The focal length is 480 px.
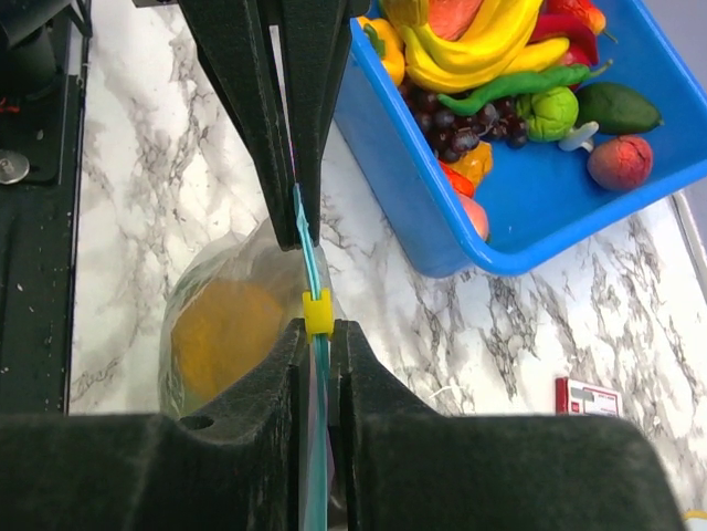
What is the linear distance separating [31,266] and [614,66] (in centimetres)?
63.5

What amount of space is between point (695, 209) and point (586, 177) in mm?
198

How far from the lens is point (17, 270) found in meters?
0.351

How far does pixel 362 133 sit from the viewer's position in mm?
439

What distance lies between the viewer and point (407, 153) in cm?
36.6

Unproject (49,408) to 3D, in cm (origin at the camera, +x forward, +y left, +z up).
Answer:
(33.0, 21.4, -10.1)

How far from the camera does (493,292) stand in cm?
49.4

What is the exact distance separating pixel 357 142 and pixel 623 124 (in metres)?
0.316

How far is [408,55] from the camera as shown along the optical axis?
1.447 ft

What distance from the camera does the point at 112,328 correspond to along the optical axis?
0.362m

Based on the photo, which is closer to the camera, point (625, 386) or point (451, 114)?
point (451, 114)

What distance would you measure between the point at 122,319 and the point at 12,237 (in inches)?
4.02

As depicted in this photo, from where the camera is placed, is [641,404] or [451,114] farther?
[641,404]

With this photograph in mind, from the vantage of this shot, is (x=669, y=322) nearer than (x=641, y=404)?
No

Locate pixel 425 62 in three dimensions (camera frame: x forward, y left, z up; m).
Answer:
(0.435, -0.066, 0.184)

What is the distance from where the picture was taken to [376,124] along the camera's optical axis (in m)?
0.407

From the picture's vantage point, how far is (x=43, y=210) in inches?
14.62

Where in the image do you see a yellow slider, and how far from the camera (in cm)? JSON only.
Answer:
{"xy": [317, 311], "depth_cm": 13.2}
